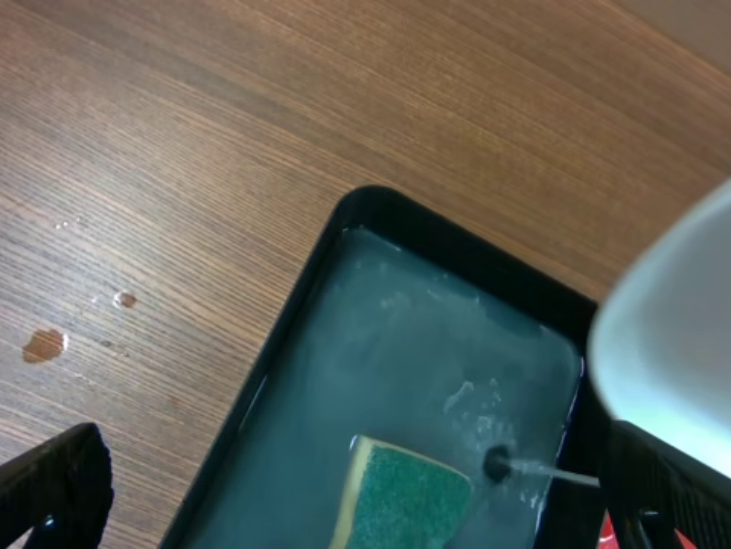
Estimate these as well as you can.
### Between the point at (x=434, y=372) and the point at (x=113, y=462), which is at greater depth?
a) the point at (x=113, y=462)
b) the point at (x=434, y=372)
b)

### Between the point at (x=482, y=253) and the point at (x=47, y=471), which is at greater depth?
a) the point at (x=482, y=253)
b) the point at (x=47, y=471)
a)

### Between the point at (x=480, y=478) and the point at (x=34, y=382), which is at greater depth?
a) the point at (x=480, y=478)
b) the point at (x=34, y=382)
a)

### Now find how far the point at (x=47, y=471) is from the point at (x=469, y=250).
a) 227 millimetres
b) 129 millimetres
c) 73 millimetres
a)

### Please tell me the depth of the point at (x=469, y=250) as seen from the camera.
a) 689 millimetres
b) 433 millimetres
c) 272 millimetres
c)

